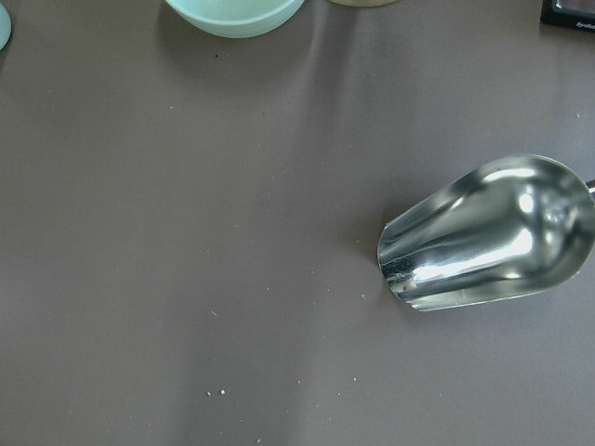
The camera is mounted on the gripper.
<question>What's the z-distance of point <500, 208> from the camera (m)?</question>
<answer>I'd say 0.305 m.</answer>
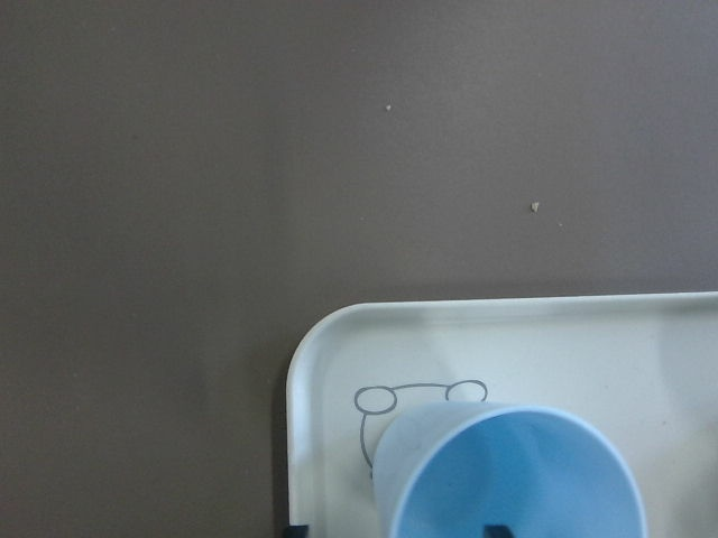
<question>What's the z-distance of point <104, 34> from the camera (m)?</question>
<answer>I'd say 0.224 m.</answer>
